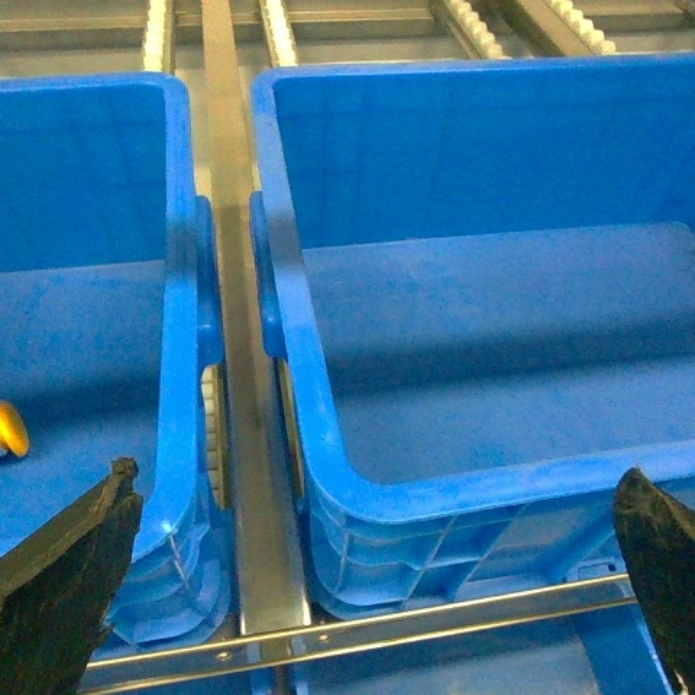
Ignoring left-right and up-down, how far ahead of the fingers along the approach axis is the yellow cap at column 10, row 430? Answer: 0.213 m.
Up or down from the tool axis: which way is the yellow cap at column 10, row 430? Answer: Down.
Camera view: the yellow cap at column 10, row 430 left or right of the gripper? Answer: Left.
